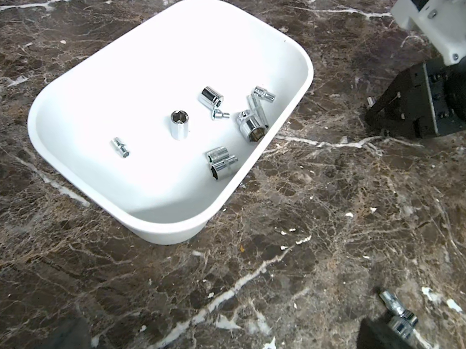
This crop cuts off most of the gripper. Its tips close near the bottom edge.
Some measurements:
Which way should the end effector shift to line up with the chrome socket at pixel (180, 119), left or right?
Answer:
left
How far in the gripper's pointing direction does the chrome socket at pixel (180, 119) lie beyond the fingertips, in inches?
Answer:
8.5
